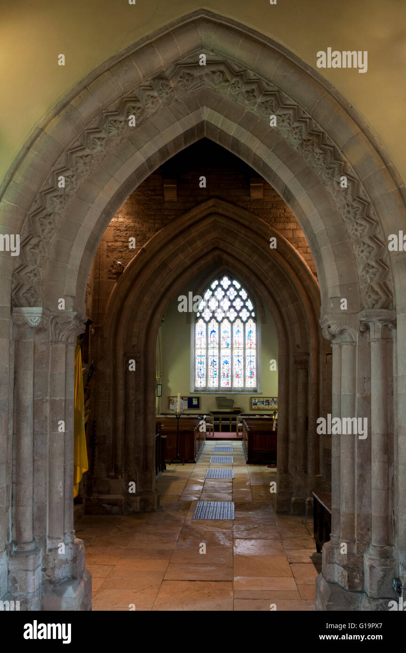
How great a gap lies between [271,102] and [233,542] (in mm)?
4917

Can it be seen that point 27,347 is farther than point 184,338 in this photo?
No

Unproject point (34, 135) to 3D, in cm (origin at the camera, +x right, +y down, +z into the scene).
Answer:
(-121, -137, 390)

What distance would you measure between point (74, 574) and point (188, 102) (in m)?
3.88

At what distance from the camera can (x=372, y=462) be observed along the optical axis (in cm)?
396

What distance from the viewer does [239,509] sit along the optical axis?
8.18m

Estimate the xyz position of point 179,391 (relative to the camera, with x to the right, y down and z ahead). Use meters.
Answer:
(-0.75, 2.02, 16.94)

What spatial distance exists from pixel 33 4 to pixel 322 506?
506 cm

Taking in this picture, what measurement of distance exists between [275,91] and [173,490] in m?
7.12

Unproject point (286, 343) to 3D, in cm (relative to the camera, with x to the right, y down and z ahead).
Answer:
(134, 28, 877)

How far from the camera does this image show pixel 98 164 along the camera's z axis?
4.48m

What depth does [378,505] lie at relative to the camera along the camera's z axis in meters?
3.89

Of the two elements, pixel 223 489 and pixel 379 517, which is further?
pixel 223 489

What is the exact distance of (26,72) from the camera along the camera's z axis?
157 inches

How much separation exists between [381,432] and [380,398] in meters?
0.25

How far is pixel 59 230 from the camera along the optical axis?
170 inches

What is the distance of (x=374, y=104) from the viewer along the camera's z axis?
391 centimetres

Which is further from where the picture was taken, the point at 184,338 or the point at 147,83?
the point at 184,338

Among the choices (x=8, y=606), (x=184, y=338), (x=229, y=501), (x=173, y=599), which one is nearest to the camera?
(x=8, y=606)

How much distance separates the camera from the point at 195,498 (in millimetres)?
8875

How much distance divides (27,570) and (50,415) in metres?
1.09

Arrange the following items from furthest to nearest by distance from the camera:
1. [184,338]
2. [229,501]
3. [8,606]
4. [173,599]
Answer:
[184,338], [229,501], [173,599], [8,606]
